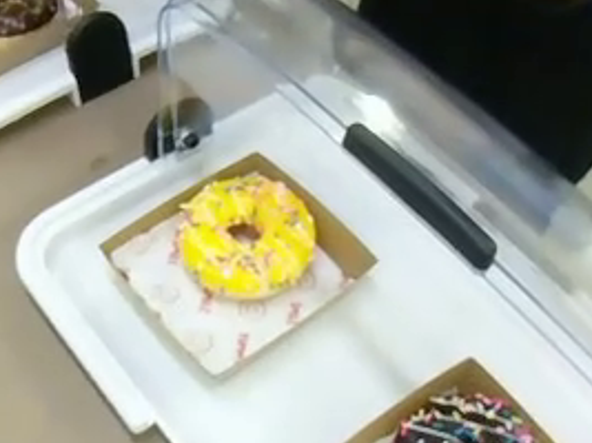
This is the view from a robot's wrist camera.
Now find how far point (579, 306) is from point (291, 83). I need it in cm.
18.5 centimeters
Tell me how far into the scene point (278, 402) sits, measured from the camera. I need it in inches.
19.8 inches
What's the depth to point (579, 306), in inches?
14.0 inches
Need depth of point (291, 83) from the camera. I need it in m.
0.421 meters
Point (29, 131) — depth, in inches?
25.2 inches
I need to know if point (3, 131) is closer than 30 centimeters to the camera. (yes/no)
no
